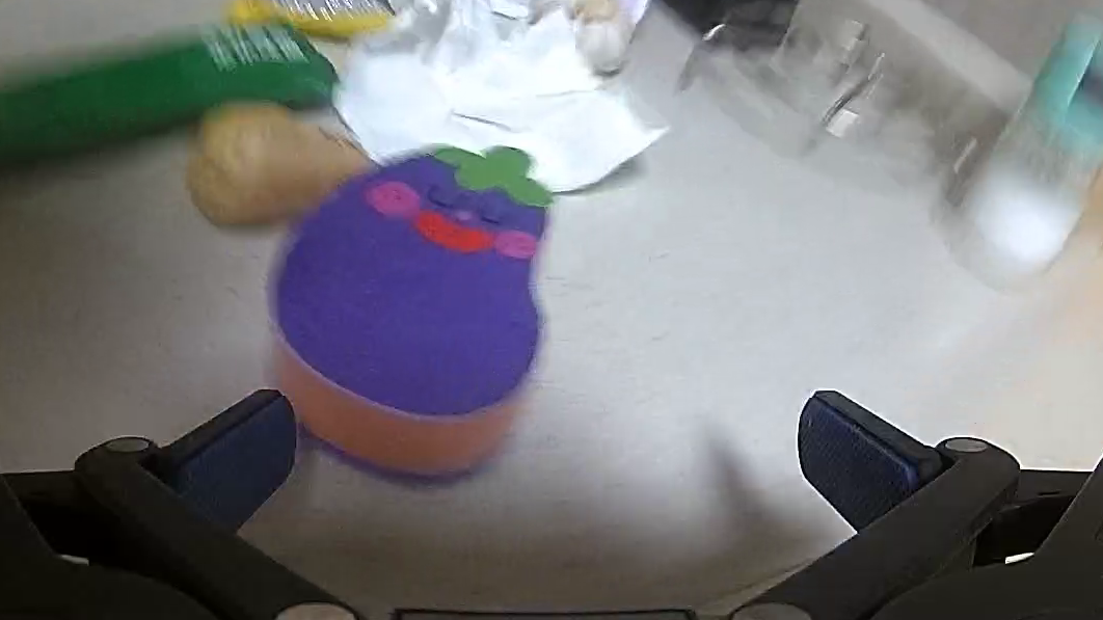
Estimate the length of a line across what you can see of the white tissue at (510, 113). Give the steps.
Real size ≈ 10.8 cm
Edge pixels: (384, 29), (604, 176)
Size in pixels = √((604 - 384)² + (176 - 29)²) = 265 px
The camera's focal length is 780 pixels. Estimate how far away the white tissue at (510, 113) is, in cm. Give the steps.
Distance = focal length × real size / size in pixels = 780 × 10.8 / 265 = 31.8 cm
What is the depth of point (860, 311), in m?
0.287
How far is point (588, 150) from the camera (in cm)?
30.5
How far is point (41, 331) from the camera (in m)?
0.191
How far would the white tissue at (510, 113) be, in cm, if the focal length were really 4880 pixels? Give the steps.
Distance = focal length × real size / size in pixels = 4880 × 10.8 / 265 = 198.9 cm
